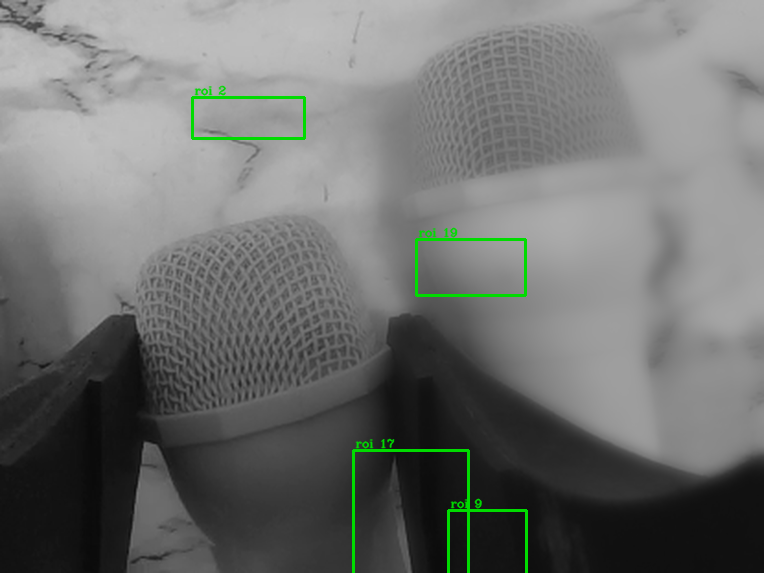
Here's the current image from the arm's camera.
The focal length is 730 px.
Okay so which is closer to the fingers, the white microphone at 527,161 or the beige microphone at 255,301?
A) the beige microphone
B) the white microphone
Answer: A
